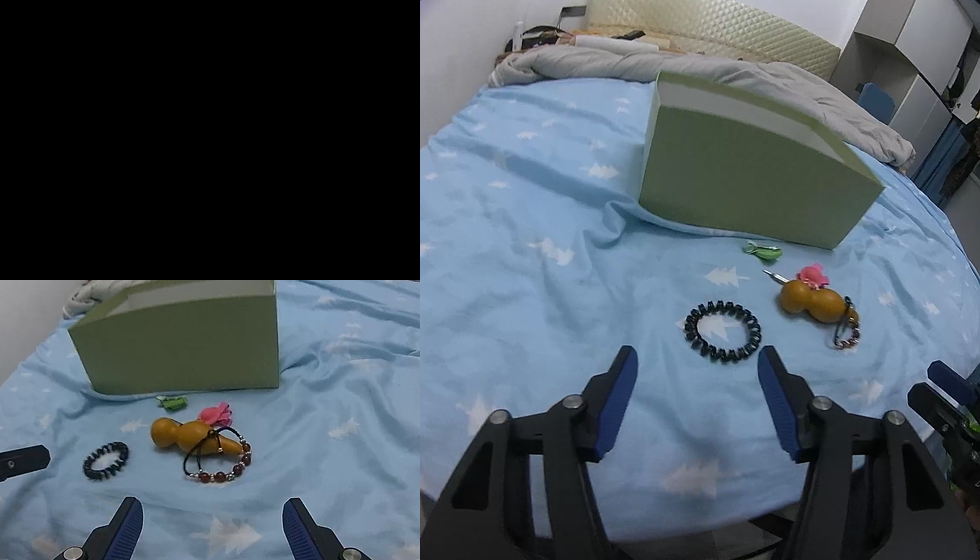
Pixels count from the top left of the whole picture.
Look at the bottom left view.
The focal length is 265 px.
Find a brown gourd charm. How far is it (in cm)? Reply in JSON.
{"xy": [190, 436], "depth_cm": 21.6}
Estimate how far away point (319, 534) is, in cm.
8.4
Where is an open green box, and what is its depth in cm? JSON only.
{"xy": [186, 344], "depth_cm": 26.7}
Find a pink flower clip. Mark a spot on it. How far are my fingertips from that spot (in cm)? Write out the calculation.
Where the fingertips would meet: at (211, 506), depth ≈ 12.9 cm
Pink flower clip: at (216, 413), depth ≈ 25.4 cm
Forward = object depth - fingertip depth = 25.4 - 12.9 = 12.5 cm
Right of the fingertips ≈ 0.6 cm
Down from the fingertips ≈ -5.5 cm
Distance = √(forward² + right² + down²) = √(12.5² + 0.6² + (-5.5)²) = 13.7 cm
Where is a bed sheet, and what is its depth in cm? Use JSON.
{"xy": [406, 404], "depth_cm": 21.5}
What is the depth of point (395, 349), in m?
0.29
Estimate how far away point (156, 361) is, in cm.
28.7
